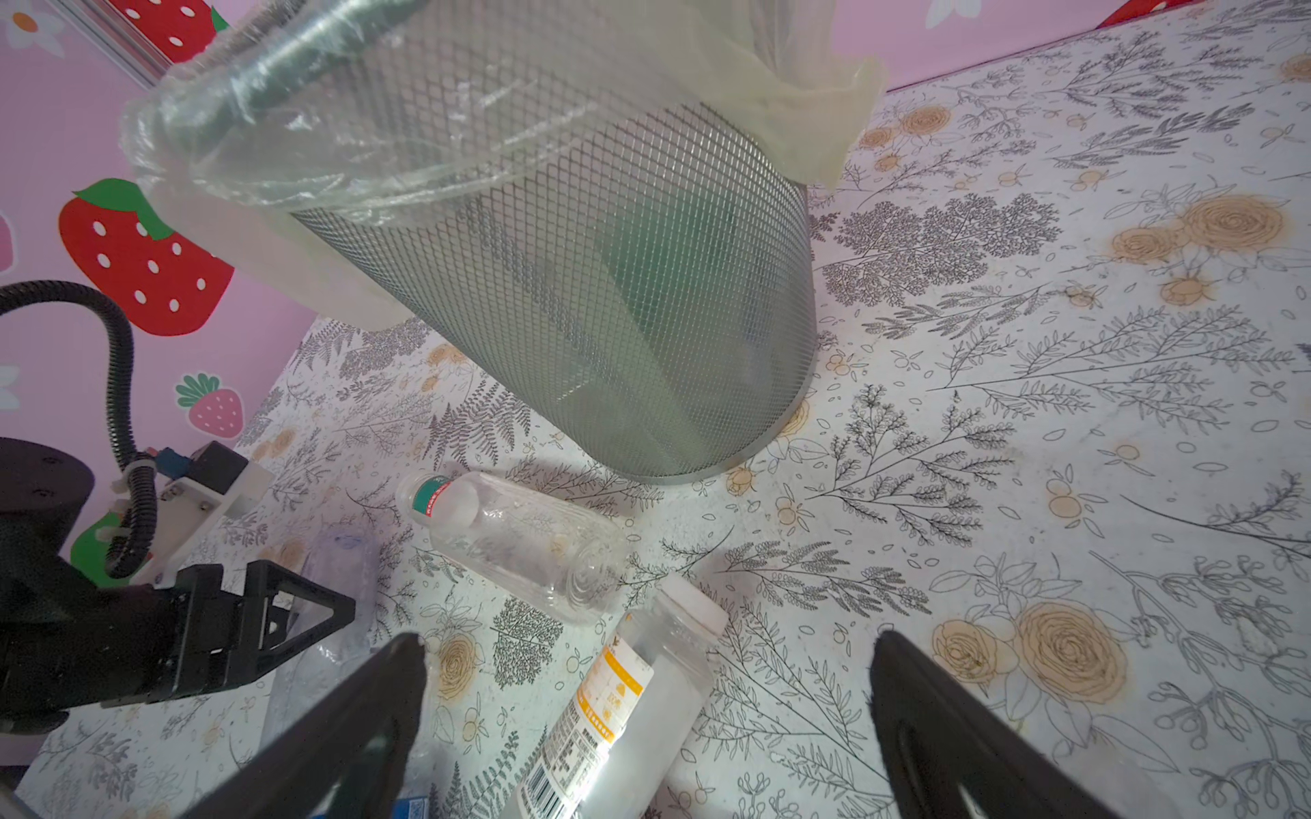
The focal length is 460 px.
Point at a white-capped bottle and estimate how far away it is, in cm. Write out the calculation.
Position in the image: (616, 738)
Edges: (578, 689), (677, 752)
Apparent size = √((677 - 578)² + (752 - 689)²) = 117 px
True size ≈ 5.7 cm
Depth = focal length · true size / apparent size = 460 · 5.7 / 117 = 22.4 cm
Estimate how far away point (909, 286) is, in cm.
34.2
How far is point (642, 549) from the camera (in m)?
0.324
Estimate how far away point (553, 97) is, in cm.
11.9
